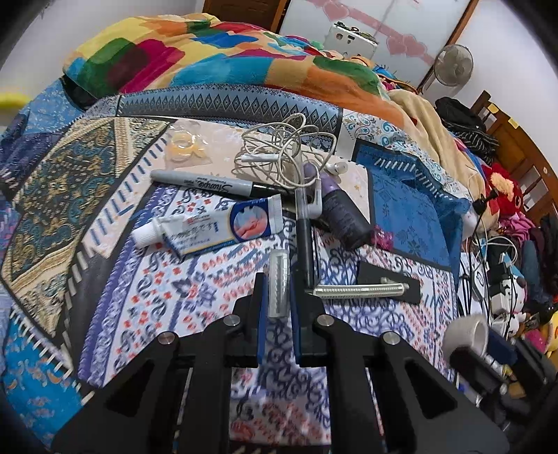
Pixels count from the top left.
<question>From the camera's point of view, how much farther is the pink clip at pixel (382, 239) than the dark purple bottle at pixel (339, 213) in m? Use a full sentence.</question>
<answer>The offset in depth of the pink clip at pixel (382, 239) relative to the dark purple bottle at pixel (339, 213) is 0.030 m.</answer>
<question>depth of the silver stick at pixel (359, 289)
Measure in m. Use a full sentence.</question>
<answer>The range from the camera to the silver stick at pixel (359, 289) is 0.134 m.</answer>
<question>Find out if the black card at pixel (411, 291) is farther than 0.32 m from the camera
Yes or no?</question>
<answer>No</answer>
